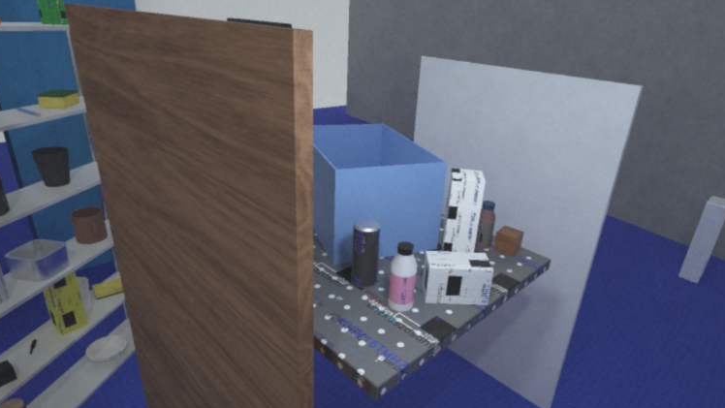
Q1. What's the z-distance of the bottle at x=486, y=225 from the camera?
A1. 103.2 centimeters.

Q2. What depth does the camera see the box at x=462, y=210 at?
A2. 96.7 centimeters.

Q3. Guess how far point x=418, y=221 is from the lens.
A3. 99.7 centimeters.

Q4. I'd like to know the distance between the bottle at x=486, y=225 and the box at x=462, y=210.
A4. 10.3 centimeters.

Q5. Could you estimate how far the cube at x=508, y=240 is from the camera?
A5. 101.9 centimeters.

Q6. How much further away from here is point x=395, y=143 than point x=501, y=263?
A6. 21.0 centimeters.

